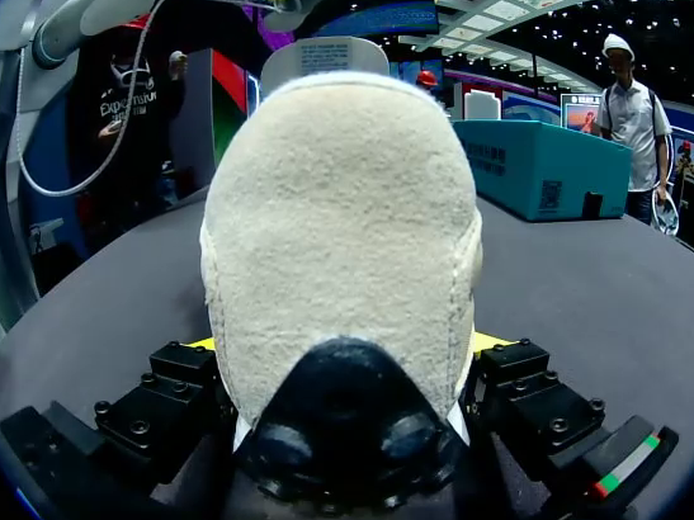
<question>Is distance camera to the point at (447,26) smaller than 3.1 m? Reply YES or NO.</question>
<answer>NO</answer>
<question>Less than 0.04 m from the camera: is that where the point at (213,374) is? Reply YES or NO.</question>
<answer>NO</answer>
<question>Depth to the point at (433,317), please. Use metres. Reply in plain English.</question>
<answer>Depth: 0.059 m.</answer>
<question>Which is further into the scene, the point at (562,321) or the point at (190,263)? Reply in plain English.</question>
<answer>Probably the point at (190,263).</answer>
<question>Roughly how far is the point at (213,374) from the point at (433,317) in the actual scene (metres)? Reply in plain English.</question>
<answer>Straight line: 0.070 m.</answer>
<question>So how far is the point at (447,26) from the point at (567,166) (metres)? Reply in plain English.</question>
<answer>That's roughly 7.072 m.</answer>
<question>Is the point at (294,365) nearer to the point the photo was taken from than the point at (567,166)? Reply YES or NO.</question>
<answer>YES</answer>
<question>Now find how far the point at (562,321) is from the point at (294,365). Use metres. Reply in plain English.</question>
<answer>Around 0.182 m.</answer>
